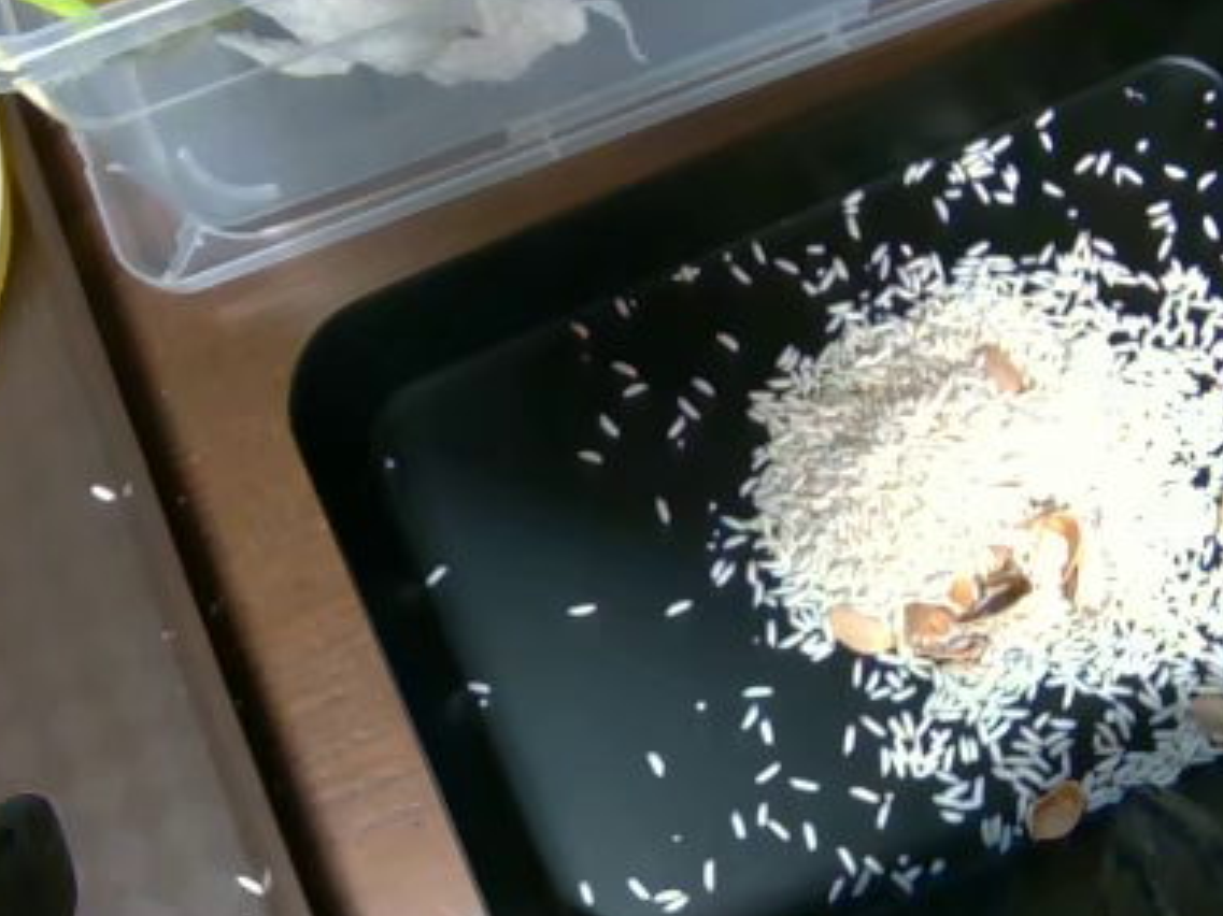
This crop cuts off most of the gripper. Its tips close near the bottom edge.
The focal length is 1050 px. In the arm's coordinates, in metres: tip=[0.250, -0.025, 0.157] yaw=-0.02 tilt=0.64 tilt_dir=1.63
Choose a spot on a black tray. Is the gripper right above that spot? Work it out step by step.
Black tray: pixel (450, 382)
Where the gripper would land: (605, 786)
Error right in the image: about -0.041 m
Error up in the image: about 0.102 m
Image right, in the arm's axes = (cos(yaw), sin(yaw)) = (cos(-0.02), sin(-0.02)) = (1.000, -0.020)
Image up, in the arm's axes = (-sin(yaw), cos(yaw)) = (0.020, 1.000)
Move = error right * image right + error up * image up = -0.041 * (1.000, -0.020) + 0.102 * (0.020, 1.000) = (-0.039, 0.103) m
Target = tip + move = (0.250, -0.025) + (-0.039, 0.103) = (0.211, 0.078) m
Length of the move = sqrt((-0.039)^2 + 0.103^2) = 0.110 m
Lined up (within 0.02 m)? 0.110 >= 0.02, so no
